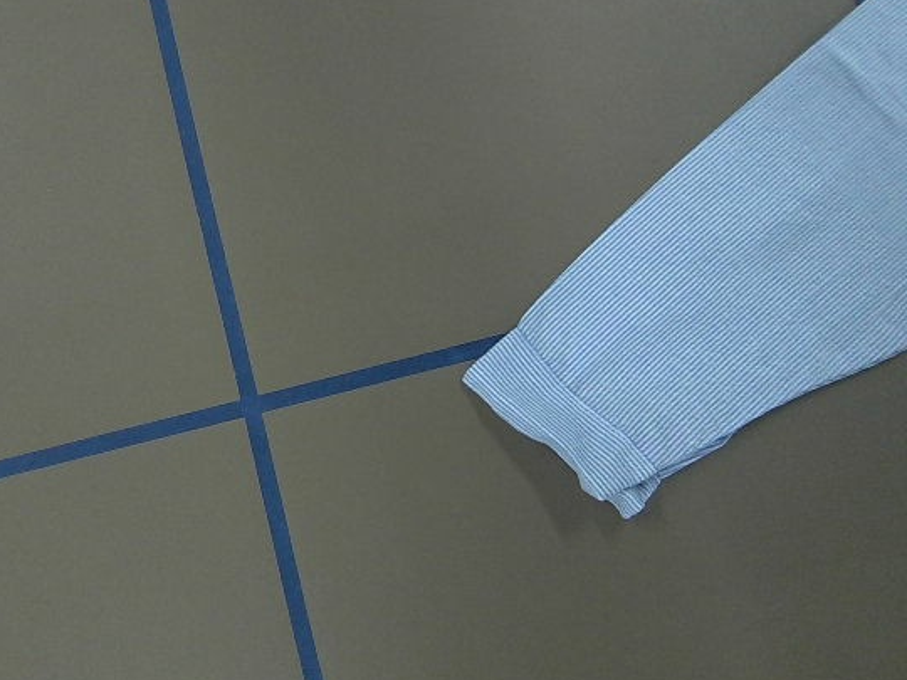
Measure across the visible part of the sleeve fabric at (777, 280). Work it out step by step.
Physical size ≈ 14.6 cm
Edges: (677, 166), (855, 369)
Size in the image = √((855 − 677)² + (369 − 166)²) = 270 px
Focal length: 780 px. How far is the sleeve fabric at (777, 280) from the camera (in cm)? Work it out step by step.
Distance from the camera = focal length × physical size / size in the image = 780 × 14.6 / 270 = 42.2 cm
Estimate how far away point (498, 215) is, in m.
0.44
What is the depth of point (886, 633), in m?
0.41
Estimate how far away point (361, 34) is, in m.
0.46
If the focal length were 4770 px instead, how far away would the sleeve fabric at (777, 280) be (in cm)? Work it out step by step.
Distance from the camera = focal length × physical size / size in the image = 4770 × 14.6 / 270 = 257.9 cm
